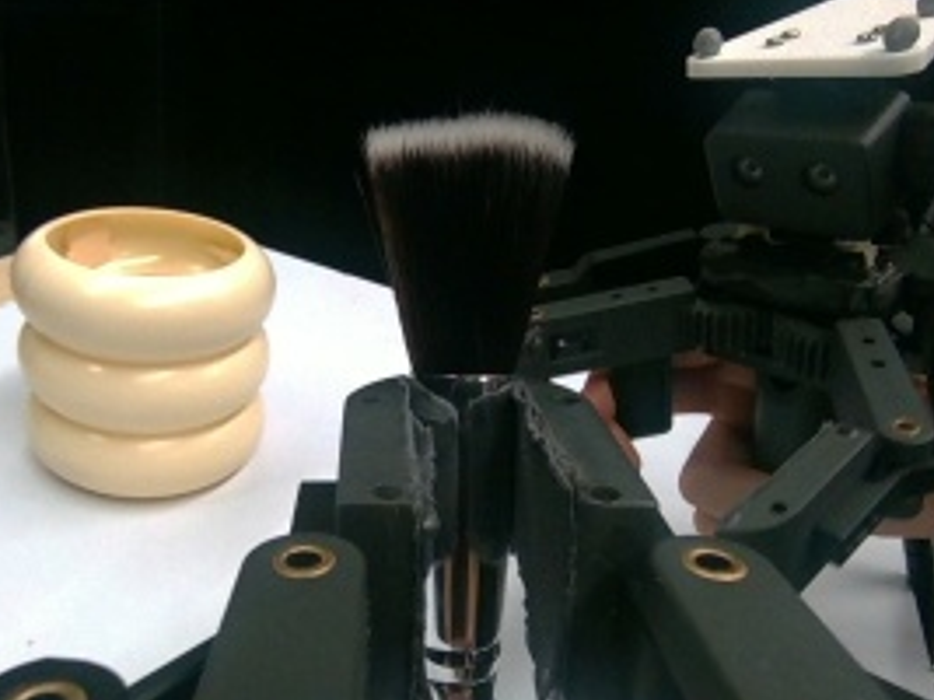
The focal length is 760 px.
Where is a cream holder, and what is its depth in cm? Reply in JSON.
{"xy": [145, 285], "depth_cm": 27.0}
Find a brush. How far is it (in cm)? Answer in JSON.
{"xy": [453, 225], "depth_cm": 8.4}
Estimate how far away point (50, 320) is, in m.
0.275
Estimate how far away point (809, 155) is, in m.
0.188
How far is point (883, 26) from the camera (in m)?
0.182
